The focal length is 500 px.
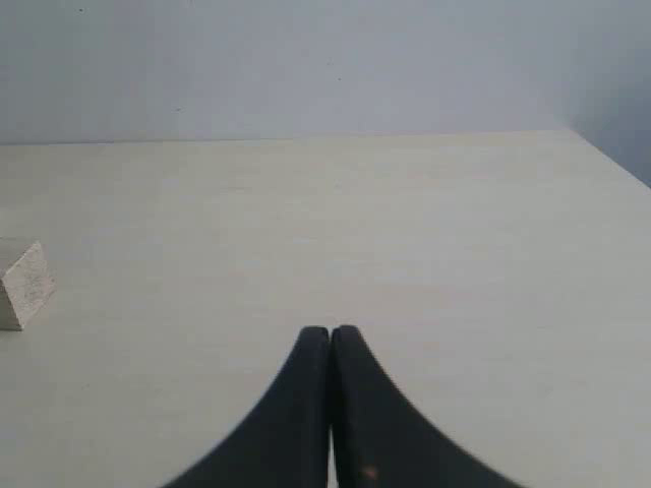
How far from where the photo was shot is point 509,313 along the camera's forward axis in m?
0.401

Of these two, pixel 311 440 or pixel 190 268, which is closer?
pixel 311 440

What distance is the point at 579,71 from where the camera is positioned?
67.1 cm

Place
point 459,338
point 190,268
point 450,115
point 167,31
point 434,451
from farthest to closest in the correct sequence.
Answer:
point 450,115
point 167,31
point 190,268
point 459,338
point 434,451

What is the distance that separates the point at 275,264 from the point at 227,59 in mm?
310

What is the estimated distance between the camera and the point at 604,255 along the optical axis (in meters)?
0.471

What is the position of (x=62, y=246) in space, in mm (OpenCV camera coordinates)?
(-245, 21, 473)

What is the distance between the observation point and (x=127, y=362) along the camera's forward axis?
14.02 inches

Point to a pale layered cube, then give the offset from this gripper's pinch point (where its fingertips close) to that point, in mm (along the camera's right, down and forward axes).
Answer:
[21,283], offset (-226, 10, 257)

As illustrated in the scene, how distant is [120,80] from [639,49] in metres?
0.670

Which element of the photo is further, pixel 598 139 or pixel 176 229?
pixel 598 139

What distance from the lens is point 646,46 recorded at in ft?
2.150

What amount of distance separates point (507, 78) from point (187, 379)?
21.81 inches

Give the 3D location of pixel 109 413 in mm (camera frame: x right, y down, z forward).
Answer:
(-136, 120, 321)

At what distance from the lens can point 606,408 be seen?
1.076 ft

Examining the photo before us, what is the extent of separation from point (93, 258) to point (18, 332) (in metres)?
0.096

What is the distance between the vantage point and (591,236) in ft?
1.637

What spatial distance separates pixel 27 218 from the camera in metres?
0.514
